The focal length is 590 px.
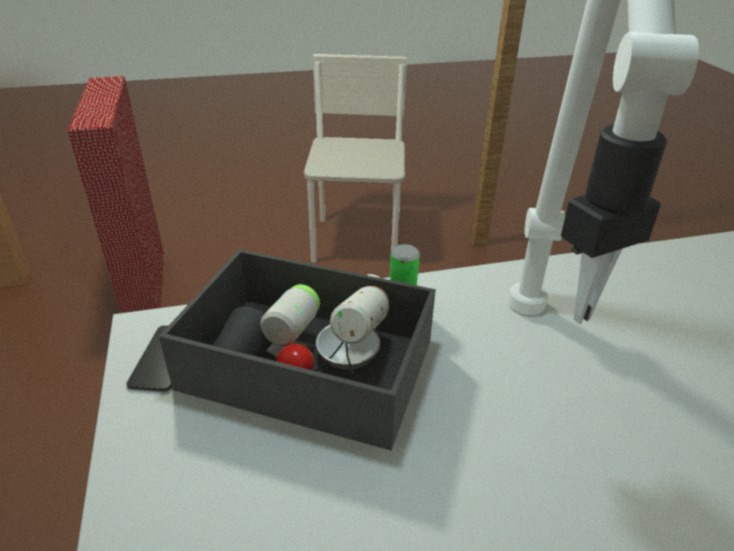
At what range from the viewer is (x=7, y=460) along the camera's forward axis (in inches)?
73.68

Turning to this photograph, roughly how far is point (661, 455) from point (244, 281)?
2.538 feet

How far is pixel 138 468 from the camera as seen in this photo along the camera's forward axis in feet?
2.805

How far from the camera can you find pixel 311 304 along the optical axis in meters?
1.013

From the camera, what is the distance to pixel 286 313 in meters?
0.957

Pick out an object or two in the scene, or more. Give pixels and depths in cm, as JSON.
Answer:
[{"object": "bowl", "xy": [355, 351], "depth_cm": 105.4}, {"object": "jar", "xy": [290, 315], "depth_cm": 95.8}]

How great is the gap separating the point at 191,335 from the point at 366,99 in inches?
78.18

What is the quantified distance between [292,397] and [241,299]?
31.9 cm

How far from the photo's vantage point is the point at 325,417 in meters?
0.892

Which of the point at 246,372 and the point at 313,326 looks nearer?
the point at 246,372

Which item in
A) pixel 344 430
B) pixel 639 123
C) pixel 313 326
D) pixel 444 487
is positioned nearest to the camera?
pixel 639 123

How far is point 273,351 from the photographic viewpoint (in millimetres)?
1054

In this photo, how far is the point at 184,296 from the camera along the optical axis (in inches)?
101.09

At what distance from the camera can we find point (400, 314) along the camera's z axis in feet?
3.498

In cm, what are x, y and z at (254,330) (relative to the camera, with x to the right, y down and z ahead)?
(-18.8, 9.2, 98.5)

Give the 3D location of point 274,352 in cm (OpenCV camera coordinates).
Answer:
(-16.6, 13.8, 105.2)

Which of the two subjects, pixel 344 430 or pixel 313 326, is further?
pixel 313 326

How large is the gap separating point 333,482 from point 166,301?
6.213 feet
